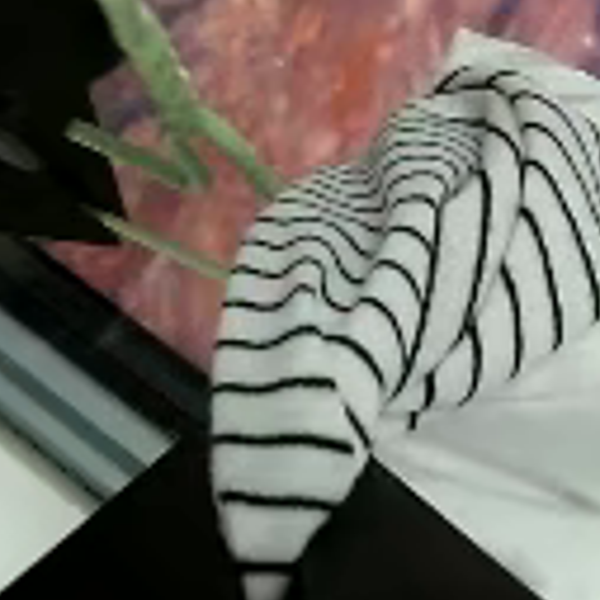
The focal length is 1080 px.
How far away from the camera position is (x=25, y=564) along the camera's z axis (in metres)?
0.463

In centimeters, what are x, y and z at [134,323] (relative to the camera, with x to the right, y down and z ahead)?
(-6.8, 1.0, 44.6)

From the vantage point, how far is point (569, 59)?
0.386 meters

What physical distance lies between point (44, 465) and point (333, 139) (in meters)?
0.186

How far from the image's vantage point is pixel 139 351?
446 mm

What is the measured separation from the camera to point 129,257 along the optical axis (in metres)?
0.445

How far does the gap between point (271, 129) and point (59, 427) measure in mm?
156

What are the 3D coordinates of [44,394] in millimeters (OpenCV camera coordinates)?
(-109, 40, 460)

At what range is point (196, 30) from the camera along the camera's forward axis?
0.429m

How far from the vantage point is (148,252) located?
44.2 cm

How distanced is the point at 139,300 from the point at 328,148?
0.331 ft

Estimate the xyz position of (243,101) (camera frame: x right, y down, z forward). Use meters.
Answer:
(-0.022, -0.078, 0.424)

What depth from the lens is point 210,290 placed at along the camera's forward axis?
17.09 inches

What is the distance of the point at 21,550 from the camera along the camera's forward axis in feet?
1.523

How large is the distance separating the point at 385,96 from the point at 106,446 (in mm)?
184

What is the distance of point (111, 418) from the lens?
45.1cm

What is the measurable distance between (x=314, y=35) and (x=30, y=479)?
221mm

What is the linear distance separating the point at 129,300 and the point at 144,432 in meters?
0.055
